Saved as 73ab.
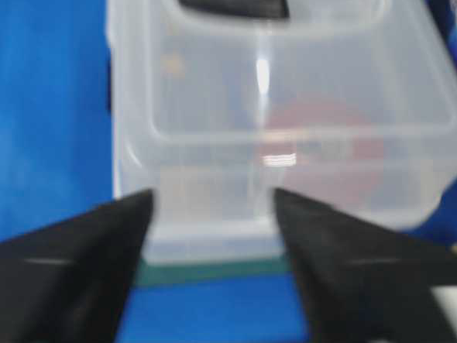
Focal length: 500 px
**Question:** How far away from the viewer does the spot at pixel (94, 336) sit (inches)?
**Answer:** The depth of the spot at pixel (94, 336) is 4.5 inches.

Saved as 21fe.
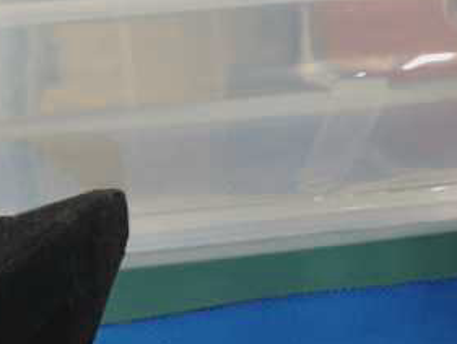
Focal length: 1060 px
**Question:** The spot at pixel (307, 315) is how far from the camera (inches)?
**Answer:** The depth of the spot at pixel (307, 315) is 11.1 inches.

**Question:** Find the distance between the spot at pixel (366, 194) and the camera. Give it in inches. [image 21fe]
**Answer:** The distance from the camera to the spot at pixel (366, 194) is 9.0 inches.

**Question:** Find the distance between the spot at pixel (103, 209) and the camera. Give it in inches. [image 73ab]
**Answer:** The depth of the spot at pixel (103, 209) is 5.0 inches.

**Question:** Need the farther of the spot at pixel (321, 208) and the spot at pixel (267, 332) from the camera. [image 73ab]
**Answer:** Measured from the camera, the farther of the spot at pixel (321, 208) and the spot at pixel (267, 332) is the spot at pixel (267, 332).

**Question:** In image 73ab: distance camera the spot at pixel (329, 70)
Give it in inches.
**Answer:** The distance between the camera and the spot at pixel (329, 70) comes out to 16.3 inches.

